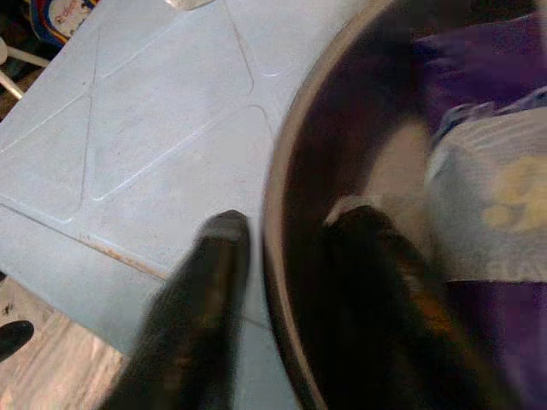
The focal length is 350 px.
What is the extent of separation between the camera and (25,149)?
23.4cm

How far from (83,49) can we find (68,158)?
4.74 inches

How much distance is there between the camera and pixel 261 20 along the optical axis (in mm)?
188

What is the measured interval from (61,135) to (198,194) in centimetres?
13.3

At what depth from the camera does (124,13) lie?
0.894ft

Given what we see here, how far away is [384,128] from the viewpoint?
0.114 m

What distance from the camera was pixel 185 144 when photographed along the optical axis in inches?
6.56

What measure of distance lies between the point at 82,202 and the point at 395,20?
16.7cm

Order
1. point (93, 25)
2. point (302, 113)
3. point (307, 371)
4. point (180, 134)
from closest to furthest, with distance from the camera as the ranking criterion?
point (307, 371)
point (302, 113)
point (180, 134)
point (93, 25)

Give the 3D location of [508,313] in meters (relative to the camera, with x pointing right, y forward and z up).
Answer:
(0.051, 0.072, -0.024)

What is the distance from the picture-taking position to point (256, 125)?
15.2 cm

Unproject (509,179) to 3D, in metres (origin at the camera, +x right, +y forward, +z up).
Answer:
(0.058, 0.081, 0.005)

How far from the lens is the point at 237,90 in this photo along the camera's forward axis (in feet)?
0.557

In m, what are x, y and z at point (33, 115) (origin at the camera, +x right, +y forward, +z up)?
(-0.174, 0.253, 0.063)

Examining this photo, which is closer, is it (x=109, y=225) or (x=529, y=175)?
(x=529, y=175)

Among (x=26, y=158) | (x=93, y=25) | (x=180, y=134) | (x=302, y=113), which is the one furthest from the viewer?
(x=93, y=25)

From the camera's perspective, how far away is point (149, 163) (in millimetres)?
172

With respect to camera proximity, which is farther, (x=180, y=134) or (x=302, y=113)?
(x=180, y=134)

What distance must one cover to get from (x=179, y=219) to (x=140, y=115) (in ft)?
0.269

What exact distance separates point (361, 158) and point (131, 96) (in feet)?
0.515

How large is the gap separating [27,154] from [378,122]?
9.05 inches

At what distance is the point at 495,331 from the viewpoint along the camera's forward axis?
7.1 cm

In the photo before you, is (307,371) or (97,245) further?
(97,245)
